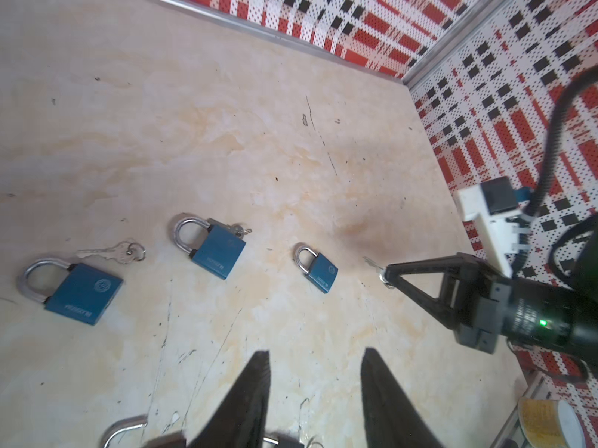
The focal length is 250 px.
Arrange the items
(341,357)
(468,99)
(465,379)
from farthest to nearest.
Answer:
(468,99) → (465,379) → (341,357)

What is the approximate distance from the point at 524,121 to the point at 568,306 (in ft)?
1.55

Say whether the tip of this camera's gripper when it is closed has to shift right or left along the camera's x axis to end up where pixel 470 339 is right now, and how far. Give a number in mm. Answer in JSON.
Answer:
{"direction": "right", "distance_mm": 146}

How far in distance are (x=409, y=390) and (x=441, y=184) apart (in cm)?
42.3

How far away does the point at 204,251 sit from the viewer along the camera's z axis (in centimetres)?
26.5

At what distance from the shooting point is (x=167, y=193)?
0.28 m

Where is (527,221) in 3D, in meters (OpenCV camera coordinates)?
(0.216, -0.002, 0.225)

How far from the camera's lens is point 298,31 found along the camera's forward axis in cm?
50.3

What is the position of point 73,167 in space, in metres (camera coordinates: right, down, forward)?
(-0.209, -0.050, 0.250)

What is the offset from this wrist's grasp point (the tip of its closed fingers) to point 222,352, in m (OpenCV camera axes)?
(-0.080, 0.069, 0.163)

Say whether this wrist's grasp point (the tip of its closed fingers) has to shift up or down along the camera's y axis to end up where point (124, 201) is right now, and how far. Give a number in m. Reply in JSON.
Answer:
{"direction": "up", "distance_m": 0.071}

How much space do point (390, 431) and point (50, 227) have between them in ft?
0.95

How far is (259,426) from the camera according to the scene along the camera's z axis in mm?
83

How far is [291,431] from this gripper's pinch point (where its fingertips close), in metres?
0.23

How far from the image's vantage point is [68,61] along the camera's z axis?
0.28 metres

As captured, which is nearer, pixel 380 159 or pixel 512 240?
pixel 512 240

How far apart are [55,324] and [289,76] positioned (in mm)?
421

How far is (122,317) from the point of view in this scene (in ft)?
0.76

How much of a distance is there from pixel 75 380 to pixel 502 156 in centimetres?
75.9

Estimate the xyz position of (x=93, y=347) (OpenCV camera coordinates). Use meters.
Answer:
(-0.165, 0.094, 0.217)

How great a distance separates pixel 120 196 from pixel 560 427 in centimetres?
70.4

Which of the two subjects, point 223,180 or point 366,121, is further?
point 366,121

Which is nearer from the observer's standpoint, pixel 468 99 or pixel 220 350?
pixel 220 350

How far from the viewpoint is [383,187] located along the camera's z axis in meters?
0.46

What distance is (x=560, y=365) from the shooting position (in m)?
0.50

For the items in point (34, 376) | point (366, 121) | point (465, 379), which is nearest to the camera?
point (34, 376)

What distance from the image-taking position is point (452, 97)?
0.61 metres
